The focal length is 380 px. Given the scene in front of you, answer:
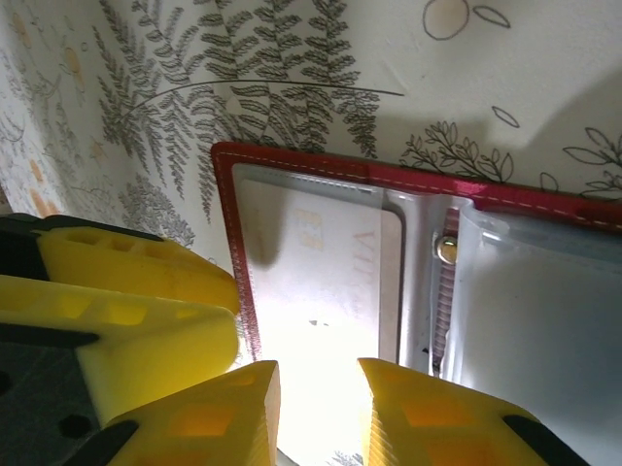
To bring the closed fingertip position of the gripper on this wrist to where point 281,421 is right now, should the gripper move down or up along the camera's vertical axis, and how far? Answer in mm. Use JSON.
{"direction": "down", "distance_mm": 59}

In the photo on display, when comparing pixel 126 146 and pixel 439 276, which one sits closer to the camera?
pixel 439 276

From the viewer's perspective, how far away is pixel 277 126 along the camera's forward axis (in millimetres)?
108

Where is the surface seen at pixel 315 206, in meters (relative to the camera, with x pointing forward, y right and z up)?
(0.106, 0.000, 0.007)

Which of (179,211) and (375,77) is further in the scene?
(179,211)

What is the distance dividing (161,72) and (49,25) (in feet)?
0.309

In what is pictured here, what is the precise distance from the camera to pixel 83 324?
8.1 cm

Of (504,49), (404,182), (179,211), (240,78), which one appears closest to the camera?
(504,49)

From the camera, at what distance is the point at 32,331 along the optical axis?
7.5 centimetres

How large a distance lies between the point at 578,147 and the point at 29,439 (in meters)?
0.117

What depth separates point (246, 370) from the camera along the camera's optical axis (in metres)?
0.084

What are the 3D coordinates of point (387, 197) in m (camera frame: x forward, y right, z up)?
(0.089, 0.017, 0.008)

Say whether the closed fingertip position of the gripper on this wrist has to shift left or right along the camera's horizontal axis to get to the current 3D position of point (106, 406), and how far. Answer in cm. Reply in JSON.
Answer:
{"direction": "left", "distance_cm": 4.4}

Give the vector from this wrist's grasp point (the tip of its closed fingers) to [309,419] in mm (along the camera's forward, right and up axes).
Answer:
(75, -3, -48)

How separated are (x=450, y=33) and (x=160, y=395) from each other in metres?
0.097

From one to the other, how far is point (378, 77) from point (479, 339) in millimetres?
61

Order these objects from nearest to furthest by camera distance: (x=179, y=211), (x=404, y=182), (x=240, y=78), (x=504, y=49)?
(x=504, y=49) → (x=404, y=182) → (x=240, y=78) → (x=179, y=211)

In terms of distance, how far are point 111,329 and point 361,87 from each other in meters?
0.077

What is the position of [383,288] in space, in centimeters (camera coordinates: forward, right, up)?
(10.1, 1.8, -1.5)

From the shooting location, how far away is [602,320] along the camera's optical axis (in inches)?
2.60

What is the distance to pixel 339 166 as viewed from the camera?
0.097 metres

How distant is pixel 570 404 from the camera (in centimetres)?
7.5

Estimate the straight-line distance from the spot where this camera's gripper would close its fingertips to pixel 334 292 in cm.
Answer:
2.9

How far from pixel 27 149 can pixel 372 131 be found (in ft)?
1.042

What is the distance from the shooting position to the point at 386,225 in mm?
92

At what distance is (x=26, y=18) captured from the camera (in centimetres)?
19.1
